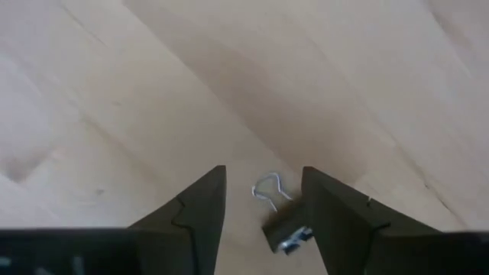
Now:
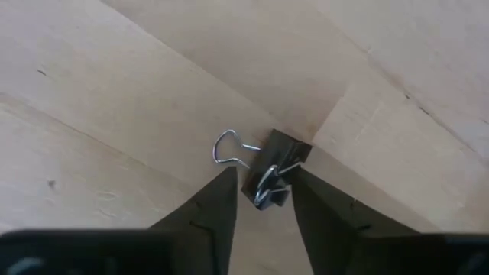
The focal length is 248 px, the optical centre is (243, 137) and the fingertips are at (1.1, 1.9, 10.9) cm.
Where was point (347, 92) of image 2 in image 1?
[371, 170]
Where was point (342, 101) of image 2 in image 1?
[364, 178]
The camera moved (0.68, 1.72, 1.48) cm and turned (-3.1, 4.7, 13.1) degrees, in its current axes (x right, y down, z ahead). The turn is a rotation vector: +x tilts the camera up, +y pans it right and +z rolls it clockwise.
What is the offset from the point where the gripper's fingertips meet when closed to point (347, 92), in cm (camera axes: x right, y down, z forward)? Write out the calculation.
In image 1: (371, 170)
Lens distortion: small
Without the rotation = (371, 170) rotated by (3.1, -4.7, -13.1) degrees = (349, 129)
Shift in y = 129 - 92 = 37 px
Pixels from centre = 129 - 137 = -8 px
Depth = (focal length · move down - pixels from centre · move ahead) / shift = (248 · 1.72 - (-8) · 1.48) / 37 = (426.56 - (-11.84)) / 37 = 438.4 / 37 = 11.8 cm
Right of the camera = (x - centre x) · depth / focal length = (347 - 243) · 11.8 / 248 = 4.9 cm
Down from the camera = (y - centre y) · depth / focal length = (92 - 137) · 11.8 / 248 = -2.1 cm
From the fingertips = (right, down, depth) - fingertips = (4.9, -2.1, 11.8) - (1.1, 1.9, 10.9) = (3.8, -4.0, 0.9) cm
If I closed now, would that point be between the fingertips? no
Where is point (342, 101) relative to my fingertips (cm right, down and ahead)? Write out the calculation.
In image 1: (364, 178)
Lens distortion: small
Without the rotation = (364, 178) rotated by (3.1, -4.7, -13.1) degrees = (344, 138)
Shift in y = 138 - 101 = 37 px
Pixels from centre = 138 - 137 = 1 px
Depth = (focal length · move down - pixels from centre · move ahead) / shift = (248 · 1.72 - 1 · 1.48) / 37 = (426.56 - 1.48) / 37 = 425.08 / 37 = 11.5 cm
Right of the camera = (x - centre x) · depth / focal length = (342 - 243) · 11.5 / 248 = 4.6 cm
Down from the camera = (y - centre y) · depth / focal length = (101 - 137) · 11.5 / 248 = -1.7 cm
From the fingertips = (right, down, depth) - fingertips = (4.6, -1.7, 11.5) - (1.1, 1.9, 10.9) = (3.5, -3.6, 0.6) cm
If I closed now, would that point be between the fingertips? no
